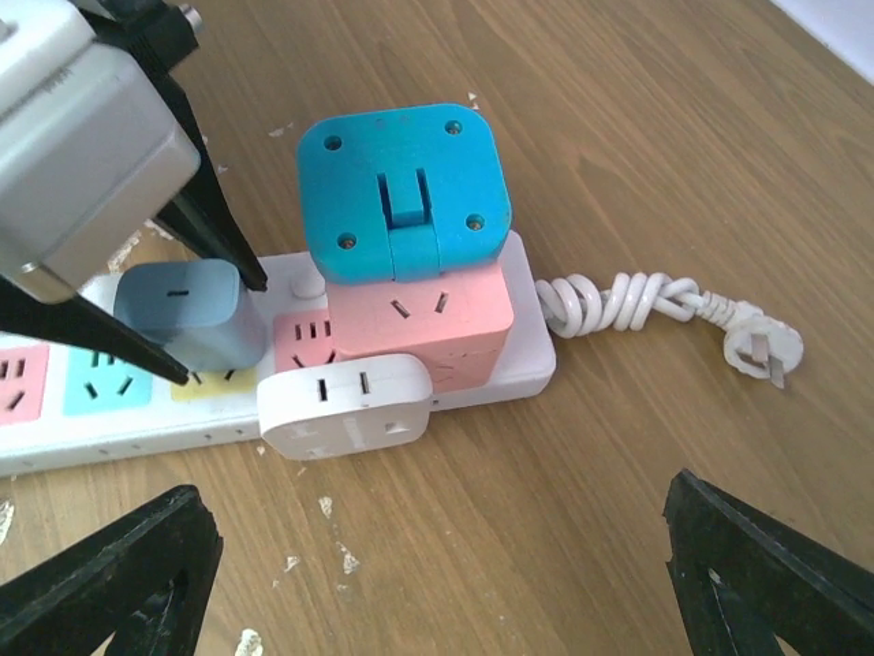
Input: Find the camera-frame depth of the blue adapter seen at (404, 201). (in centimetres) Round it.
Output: That's 17 centimetres.
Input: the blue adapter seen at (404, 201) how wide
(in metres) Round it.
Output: Close to 0.06 metres.
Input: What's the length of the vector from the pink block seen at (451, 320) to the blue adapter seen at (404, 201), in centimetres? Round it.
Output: 4 centimetres
